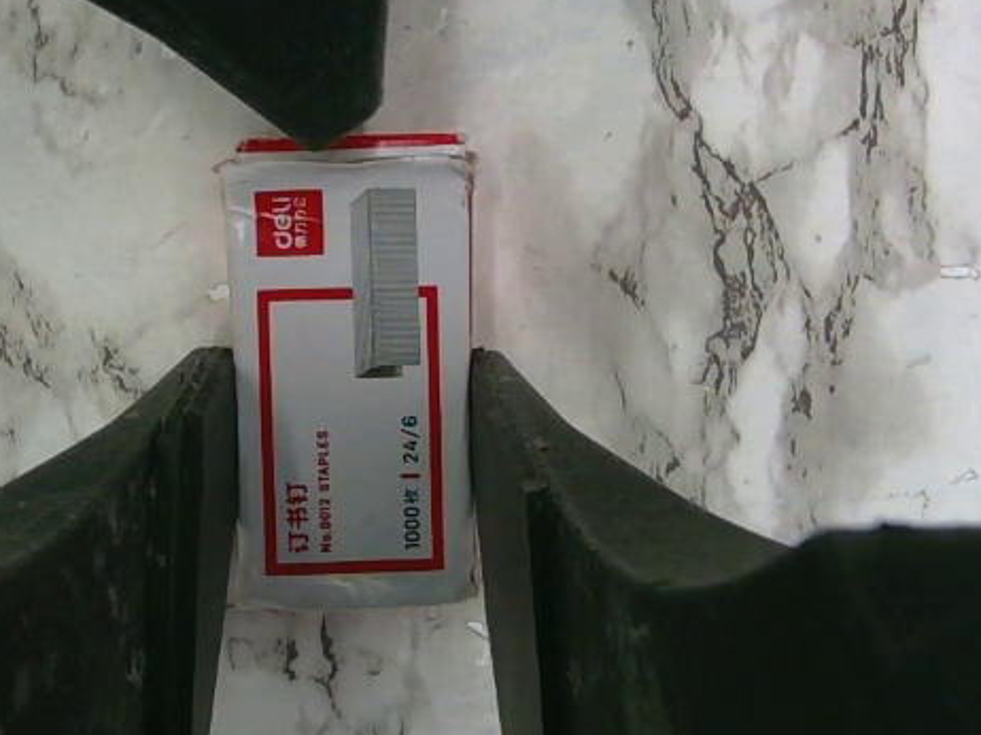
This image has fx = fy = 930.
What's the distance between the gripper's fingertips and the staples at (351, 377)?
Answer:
approximately 1.1 cm
